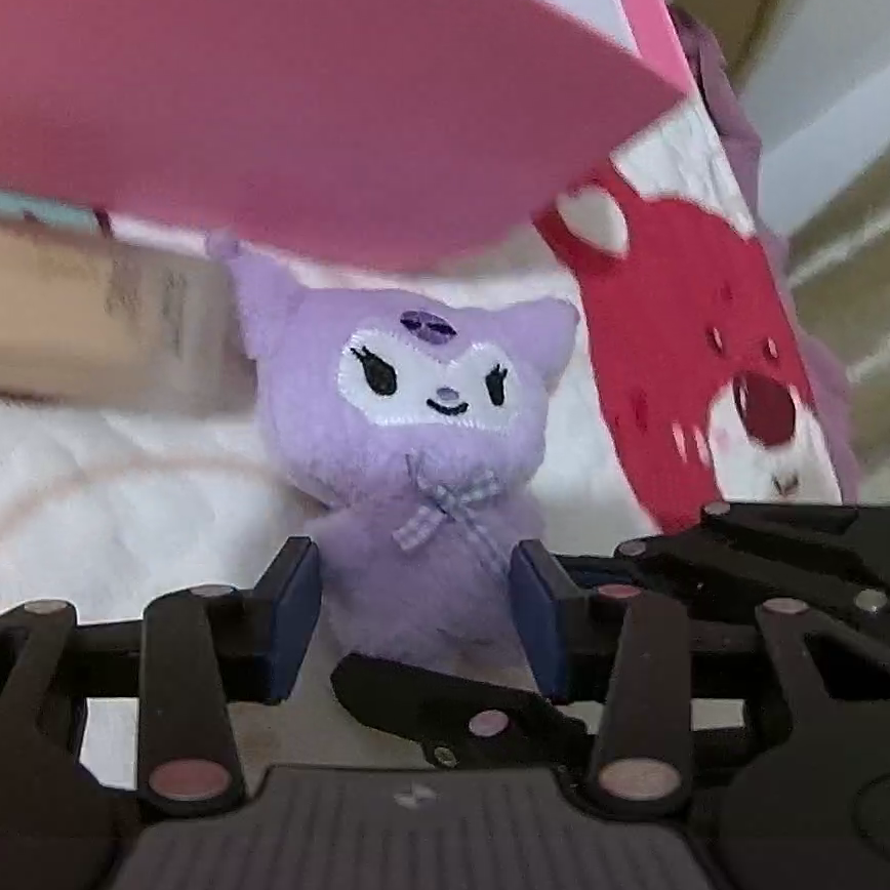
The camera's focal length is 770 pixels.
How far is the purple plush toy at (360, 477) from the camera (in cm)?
17.8
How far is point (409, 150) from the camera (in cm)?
17.5
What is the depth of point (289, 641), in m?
0.112
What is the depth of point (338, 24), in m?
0.136
